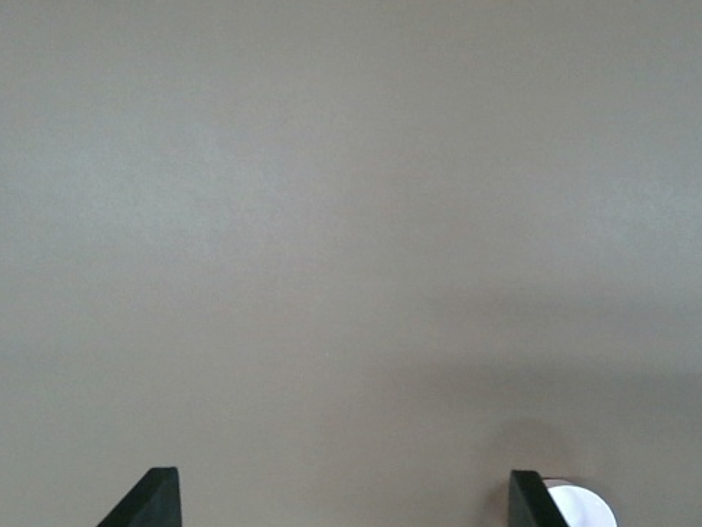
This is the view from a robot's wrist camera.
Operator: How far do you reckon the surface at (404, 150) is from the surface at (214, 259)?
Robot: Looks like 23.5 centimeters.
Operator: Tell me the distance from the camera to the pale pink bowl at (587, 511).
Robot: About 58.0 centimeters from the camera.
Operator: From this vantage point, how far off is the surface at (597, 523)?
Robot: Close to 58.0 centimeters.
